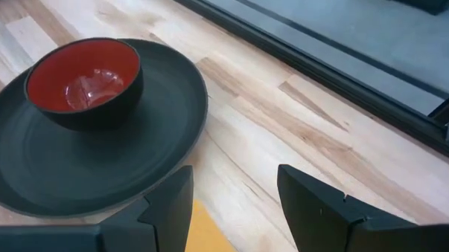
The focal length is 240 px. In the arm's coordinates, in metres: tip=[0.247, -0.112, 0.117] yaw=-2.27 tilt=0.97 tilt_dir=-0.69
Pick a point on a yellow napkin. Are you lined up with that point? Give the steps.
Yellow napkin: pixel (209, 249)
Where the gripper would land, going straight down: (225, 234)
Gap right in the picture ≈ -0.014 m
Gap up in the picture ≈ -0.012 m
Picture right, in the arm's axes = (cos(yaw), sin(yaw)) = (cos(-2.27), sin(-2.27)) = (-0.644, -0.765)
Picture up, in the arm's axes = (-sin(yaw), cos(yaw)) = (0.765, -0.644)
Move = gap right * picture right + gap up * picture up = -0.014 * (-0.644, -0.765) + (-0.012) * (0.765, -0.644) = (0.000, 0.018) m
Goal = tip + move = (0.247, -0.112) + (0.000, 0.018) = (0.247, -0.094) m
Distance to move = sqrt(0.000^2 + 0.018^2) = 0.018 m
Lined up (within 0.02 m)? 0.018 < 0.02, so yes
